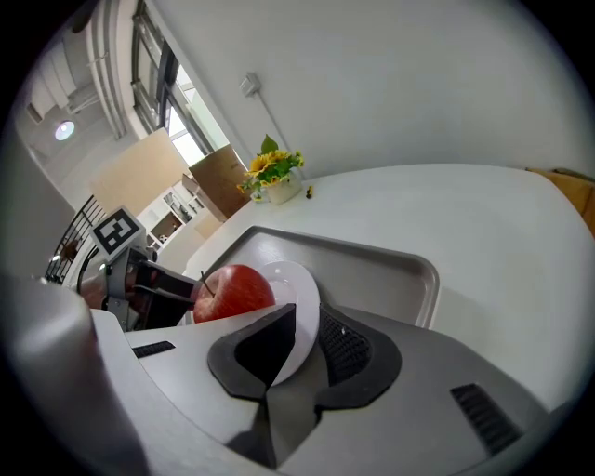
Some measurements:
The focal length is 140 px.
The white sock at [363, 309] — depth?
The camera can't see the white sock from here.
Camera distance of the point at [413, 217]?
17.7 centimetres
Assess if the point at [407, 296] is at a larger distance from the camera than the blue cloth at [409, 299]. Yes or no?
No blue cloth in view, so I can't say.
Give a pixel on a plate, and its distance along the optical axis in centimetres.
[299, 291], 15.3 centimetres
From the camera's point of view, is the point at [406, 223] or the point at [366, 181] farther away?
The point at [366, 181]
